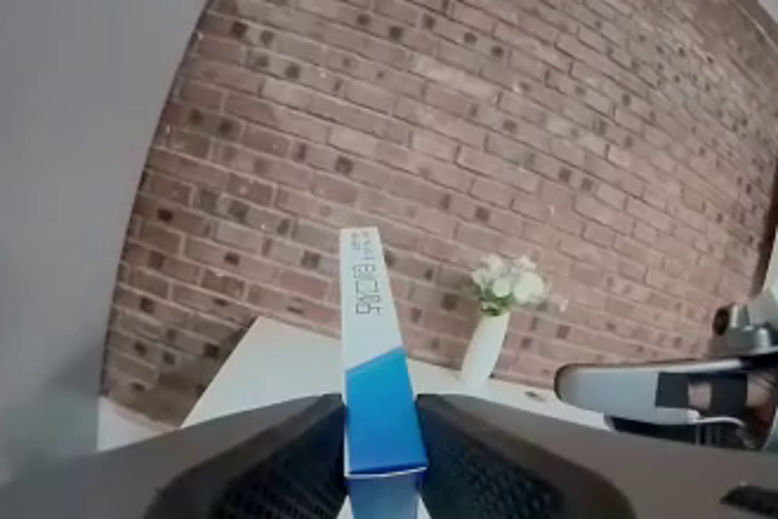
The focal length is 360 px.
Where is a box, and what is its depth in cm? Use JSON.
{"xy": [378, 418], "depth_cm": 10.3}
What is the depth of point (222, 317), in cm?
81.9
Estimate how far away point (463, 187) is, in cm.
87.7
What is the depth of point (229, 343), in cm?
82.6
